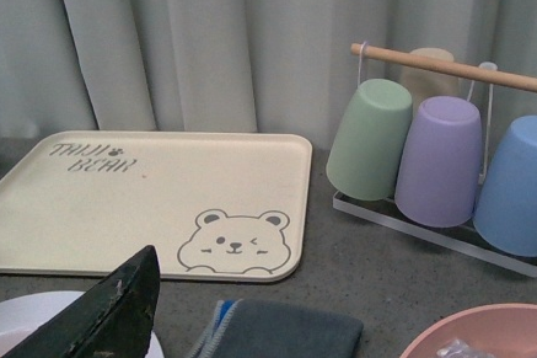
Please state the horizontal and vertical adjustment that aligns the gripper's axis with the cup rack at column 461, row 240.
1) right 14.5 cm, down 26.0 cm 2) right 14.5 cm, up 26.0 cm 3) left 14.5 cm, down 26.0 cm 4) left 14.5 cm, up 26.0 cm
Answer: 1
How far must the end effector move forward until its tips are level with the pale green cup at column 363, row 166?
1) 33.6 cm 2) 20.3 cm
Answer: 1
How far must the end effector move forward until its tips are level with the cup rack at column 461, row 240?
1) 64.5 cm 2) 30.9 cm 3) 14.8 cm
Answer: 2
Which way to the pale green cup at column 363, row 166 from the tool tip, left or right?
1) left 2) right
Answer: 2
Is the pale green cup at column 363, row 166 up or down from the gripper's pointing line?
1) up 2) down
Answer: 2
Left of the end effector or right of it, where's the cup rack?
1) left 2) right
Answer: 2
